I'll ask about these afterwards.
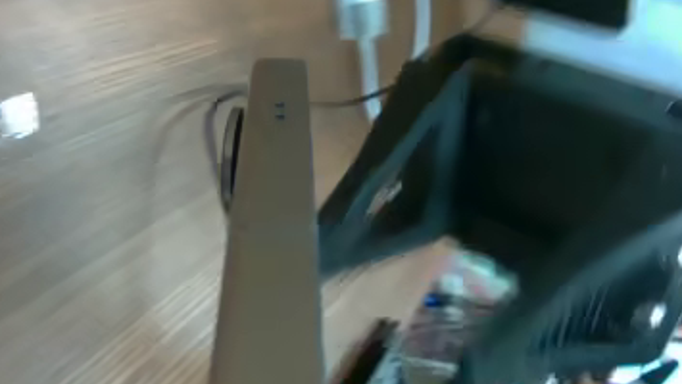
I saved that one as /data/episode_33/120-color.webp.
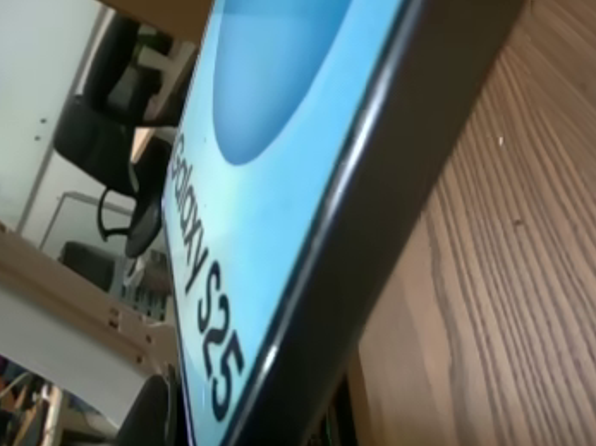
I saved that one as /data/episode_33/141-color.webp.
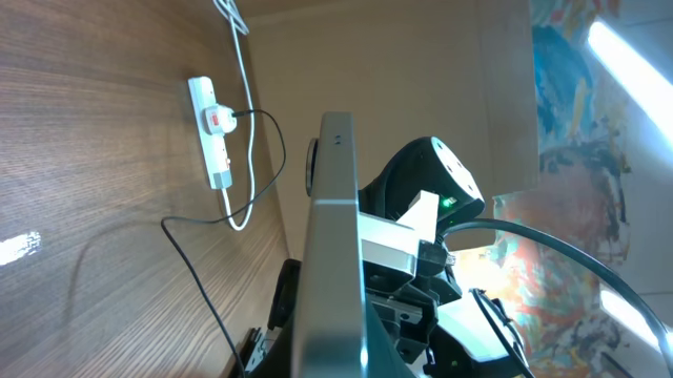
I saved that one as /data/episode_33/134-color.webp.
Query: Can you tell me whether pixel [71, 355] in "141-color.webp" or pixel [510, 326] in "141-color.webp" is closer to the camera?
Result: pixel [71, 355] in "141-color.webp"
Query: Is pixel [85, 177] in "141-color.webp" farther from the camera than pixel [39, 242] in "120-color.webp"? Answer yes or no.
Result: yes
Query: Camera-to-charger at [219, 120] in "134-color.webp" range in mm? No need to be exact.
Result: 588 millimeters
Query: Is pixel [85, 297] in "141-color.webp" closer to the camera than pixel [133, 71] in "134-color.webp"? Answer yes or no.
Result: yes
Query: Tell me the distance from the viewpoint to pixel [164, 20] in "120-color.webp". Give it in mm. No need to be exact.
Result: 344 millimeters
